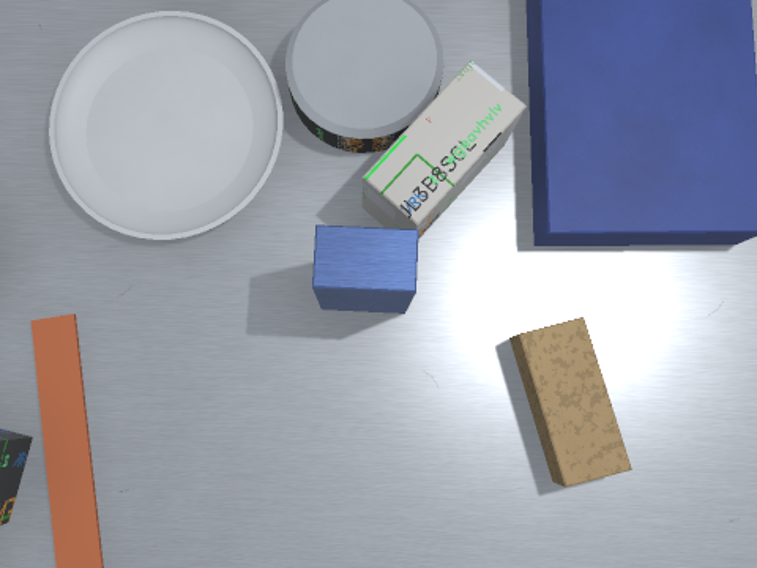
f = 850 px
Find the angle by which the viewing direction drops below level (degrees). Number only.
82
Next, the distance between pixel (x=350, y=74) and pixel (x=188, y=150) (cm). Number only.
10.3
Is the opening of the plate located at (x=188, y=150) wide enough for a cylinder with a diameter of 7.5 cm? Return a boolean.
true
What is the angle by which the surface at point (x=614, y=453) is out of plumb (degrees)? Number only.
90
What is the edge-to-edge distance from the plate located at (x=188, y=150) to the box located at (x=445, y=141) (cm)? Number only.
5.3
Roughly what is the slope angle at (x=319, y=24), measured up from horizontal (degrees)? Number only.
0
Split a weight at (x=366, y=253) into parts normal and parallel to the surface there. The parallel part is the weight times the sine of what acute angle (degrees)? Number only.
0
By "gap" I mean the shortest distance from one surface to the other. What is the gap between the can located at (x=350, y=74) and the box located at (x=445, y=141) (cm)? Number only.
0.5
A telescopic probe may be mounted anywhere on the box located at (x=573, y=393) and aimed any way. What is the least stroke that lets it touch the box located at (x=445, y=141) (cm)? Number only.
7.2
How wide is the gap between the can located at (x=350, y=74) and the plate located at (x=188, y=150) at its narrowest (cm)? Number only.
0.6
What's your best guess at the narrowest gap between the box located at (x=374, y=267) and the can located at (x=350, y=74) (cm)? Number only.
6.1
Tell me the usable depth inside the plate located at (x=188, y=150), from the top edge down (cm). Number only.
1.0
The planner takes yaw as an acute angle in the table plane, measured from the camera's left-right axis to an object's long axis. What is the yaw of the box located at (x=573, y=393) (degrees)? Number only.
75
